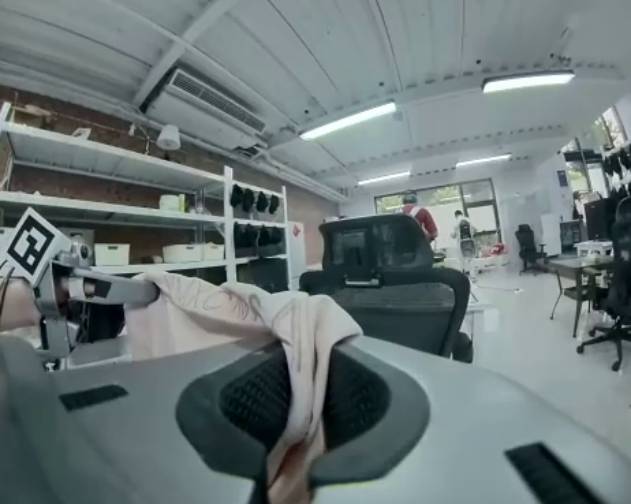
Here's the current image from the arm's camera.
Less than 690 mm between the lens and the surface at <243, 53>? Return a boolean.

false

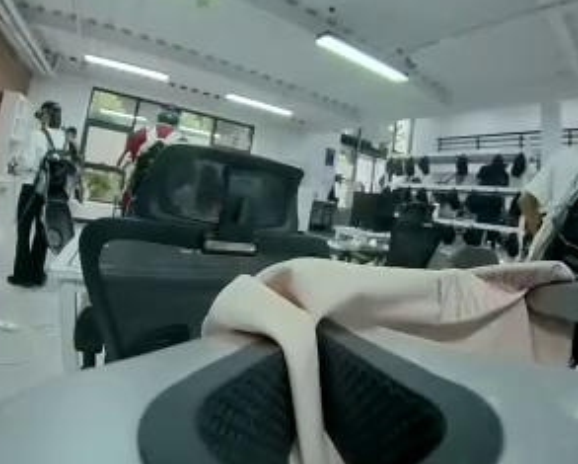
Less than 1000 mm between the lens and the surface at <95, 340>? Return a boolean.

true

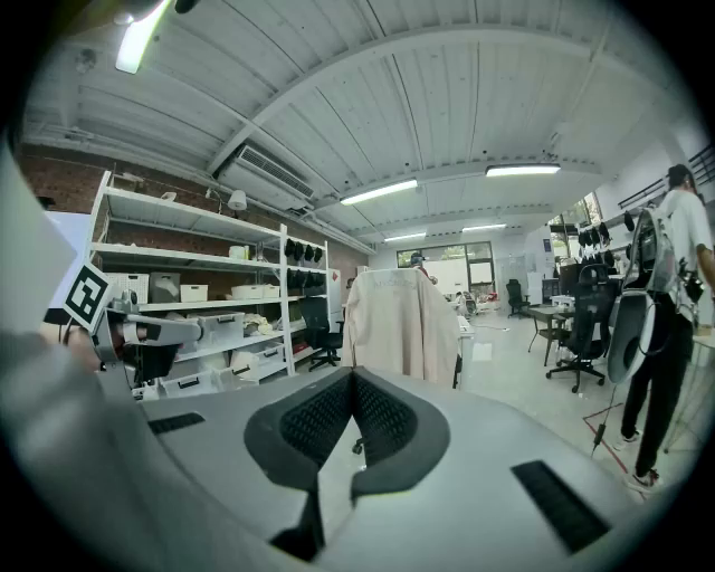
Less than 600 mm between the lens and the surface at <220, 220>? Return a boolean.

false

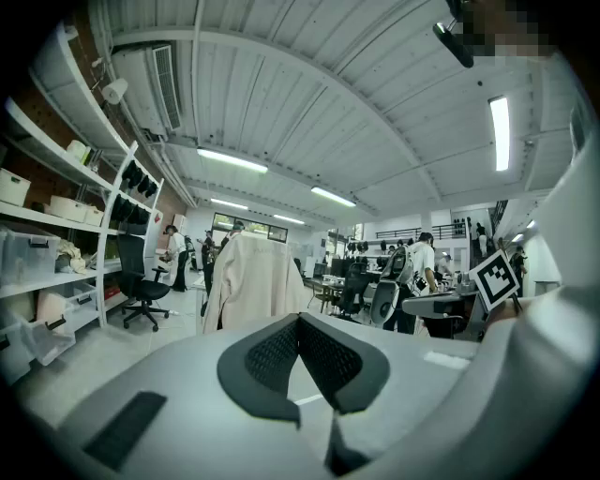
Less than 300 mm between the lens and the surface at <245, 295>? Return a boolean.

false

